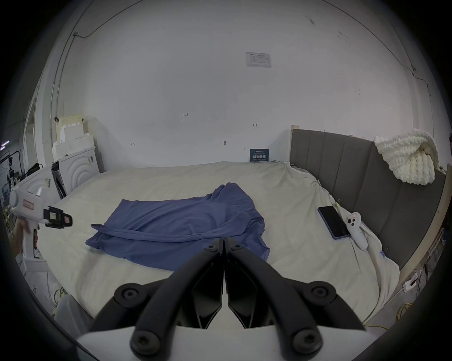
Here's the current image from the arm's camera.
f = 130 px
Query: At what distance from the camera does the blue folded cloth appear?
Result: approximately 385 mm
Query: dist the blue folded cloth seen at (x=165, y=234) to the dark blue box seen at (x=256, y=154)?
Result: approximately 1013 mm
